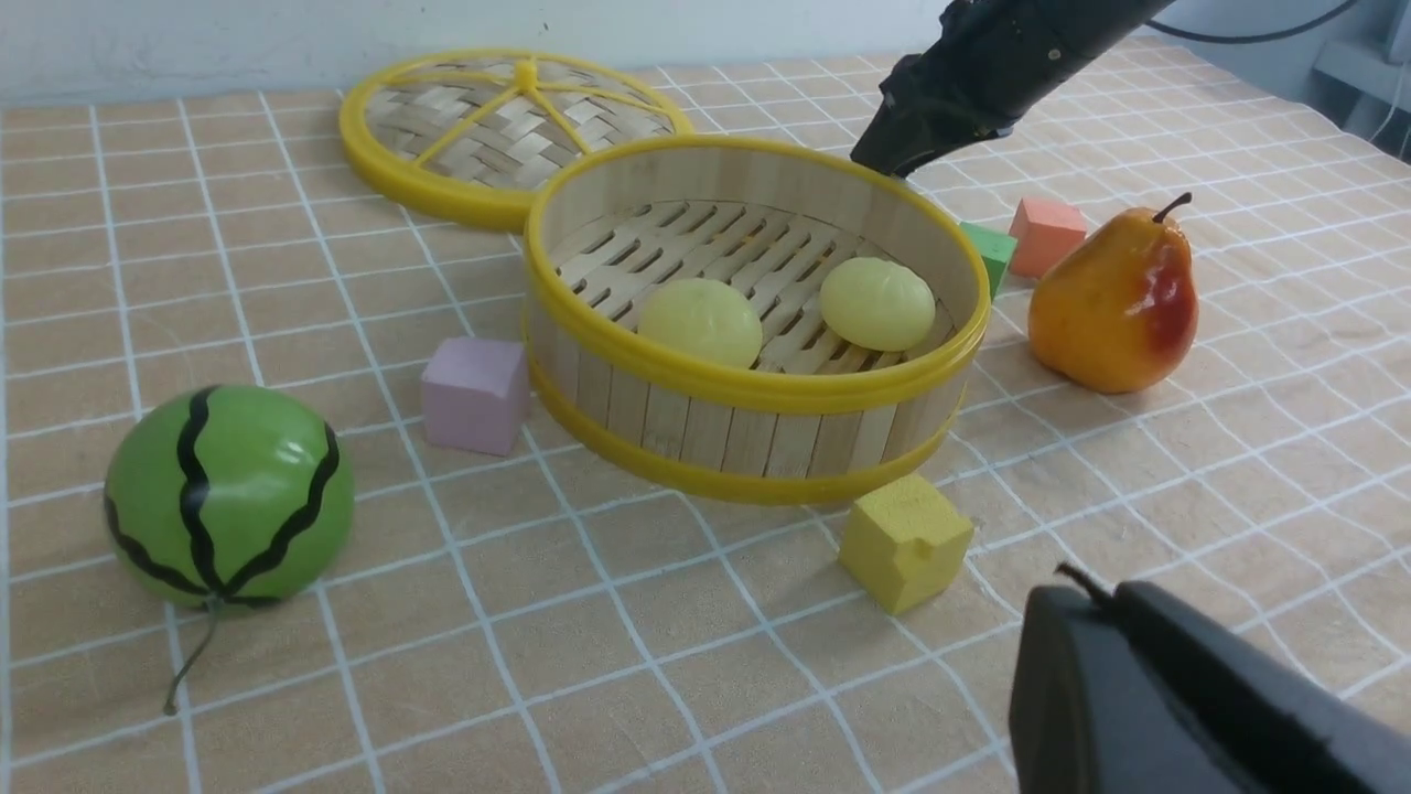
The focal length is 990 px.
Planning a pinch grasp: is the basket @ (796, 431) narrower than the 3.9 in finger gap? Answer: Nope
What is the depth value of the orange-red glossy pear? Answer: I'd say 19.4 in.
